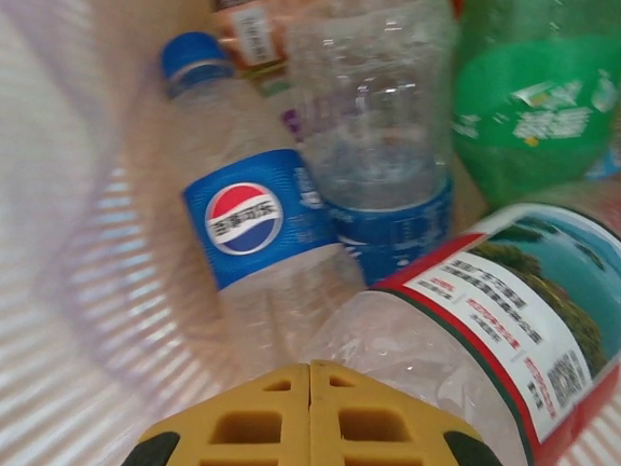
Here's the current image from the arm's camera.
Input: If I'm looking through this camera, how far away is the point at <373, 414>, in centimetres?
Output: About 7.2 cm
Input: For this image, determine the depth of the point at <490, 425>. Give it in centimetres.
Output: About 9.5 cm
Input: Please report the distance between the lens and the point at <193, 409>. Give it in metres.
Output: About 0.071 m
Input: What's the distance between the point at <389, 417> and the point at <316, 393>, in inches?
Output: About 0.5 in
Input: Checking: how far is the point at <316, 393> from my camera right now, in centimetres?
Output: About 7.5 cm
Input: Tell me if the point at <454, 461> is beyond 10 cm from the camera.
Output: No
